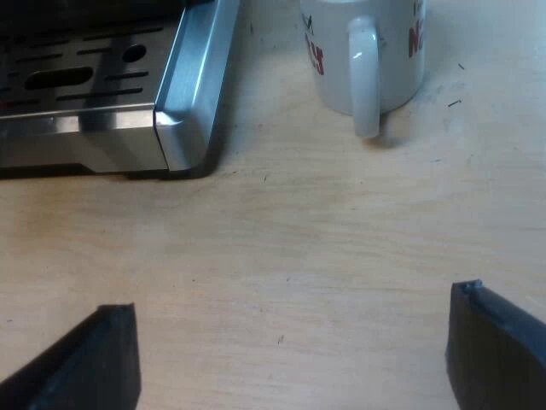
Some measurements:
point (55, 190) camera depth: 399 mm
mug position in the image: (367, 51)
